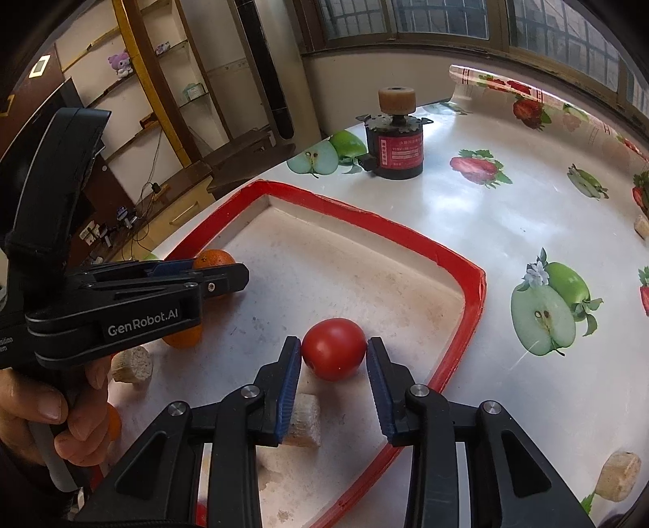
Input: If you stretched a string from the spot at column 443, row 202 straight to the spot at column 512, row 380, how long would it be? Answer in a sentence.
Output: From the spot at column 443, row 202 to the spot at column 512, row 380 it is 6.2 inches.
Input: which one closer to camera, the spot at column 320, row 105 or the spot at column 432, row 276? Answer in a sentence.
Output: Looking at the spot at column 320, row 105 and the spot at column 432, row 276, what sits nearer the lens is the spot at column 432, row 276.
Input: Can you tell how far the spot at column 512, row 380 is from the camera? Answer in a sentence.
Output: The estimated depth of the spot at column 512, row 380 from the camera is 4.2 inches.
